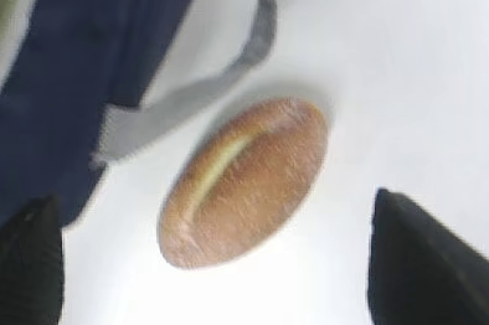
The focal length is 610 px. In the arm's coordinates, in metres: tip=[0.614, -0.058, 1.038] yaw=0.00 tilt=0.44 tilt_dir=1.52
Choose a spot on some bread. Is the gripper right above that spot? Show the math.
Bread: at (247, 171)
Spot straight below the gripper: (198, 167)
Error right in the picture ≈ 0.024 m
Error up in the picture ≈ -0.002 m
Picture right, in the arm's axes = (cos(yaw), sin(yaw)) = (cos(0.00), sin(0.00)) = (1.000, 0.000)
Picture up, in the arm's axes = (-sin(yaw), cos(yaw)) = (0.000, 1.000)
Move = error right · picture right + error up · picture up = 0.024 · (1.000, 0.000) + (-0.002) · (0.000, 1.000) = (0.024, -0.002) m
Goal = tip + move = (0.614, -0.058) + (0.024, -0.002) = (0.638, -0.060) m
Distance to move = √(0.024² + (-0.002)²) = 0.024 m
Lined up (within 0.02 m)? 0.024 ≥ 0.02, so no
